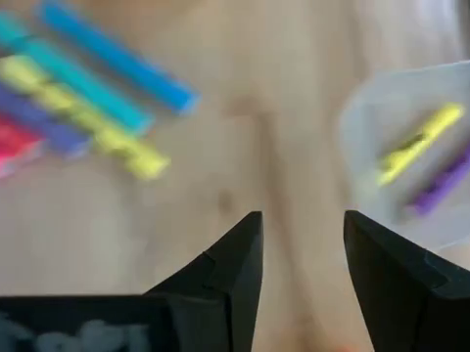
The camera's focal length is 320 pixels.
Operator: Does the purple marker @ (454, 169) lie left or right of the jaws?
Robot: right
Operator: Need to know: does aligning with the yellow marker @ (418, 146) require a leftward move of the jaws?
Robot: Nope
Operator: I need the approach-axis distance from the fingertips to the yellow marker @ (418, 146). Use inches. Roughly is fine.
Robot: 7
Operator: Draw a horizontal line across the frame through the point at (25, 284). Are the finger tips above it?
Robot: Yep
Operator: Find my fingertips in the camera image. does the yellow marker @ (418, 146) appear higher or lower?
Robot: Higher
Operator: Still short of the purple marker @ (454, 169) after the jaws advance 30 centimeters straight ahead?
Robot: Nope
